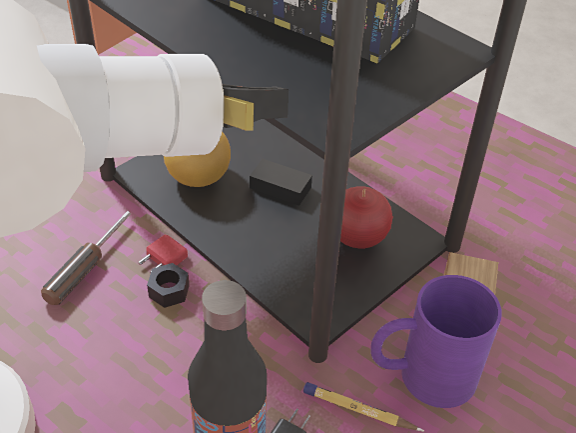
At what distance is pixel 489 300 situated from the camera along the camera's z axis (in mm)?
718

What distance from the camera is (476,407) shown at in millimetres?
754

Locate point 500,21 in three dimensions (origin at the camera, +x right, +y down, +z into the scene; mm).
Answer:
(181, -166, 690)

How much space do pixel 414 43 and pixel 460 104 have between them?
0.374 metres

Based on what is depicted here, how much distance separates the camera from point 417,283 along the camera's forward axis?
2.813 feet

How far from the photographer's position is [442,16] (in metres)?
2.472

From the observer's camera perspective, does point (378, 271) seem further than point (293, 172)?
No

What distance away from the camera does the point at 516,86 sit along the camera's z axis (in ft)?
7.311

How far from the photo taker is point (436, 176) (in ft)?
3.204

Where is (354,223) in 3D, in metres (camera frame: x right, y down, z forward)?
(0.069, 0.007, 0.838)

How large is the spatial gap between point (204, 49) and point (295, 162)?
29.3 centimetres

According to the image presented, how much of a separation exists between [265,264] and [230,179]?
139 millimetres

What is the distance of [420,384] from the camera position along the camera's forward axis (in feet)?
2.433

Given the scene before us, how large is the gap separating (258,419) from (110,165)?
1.404 feet

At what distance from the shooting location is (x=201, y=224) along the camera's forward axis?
89.8 centimetres
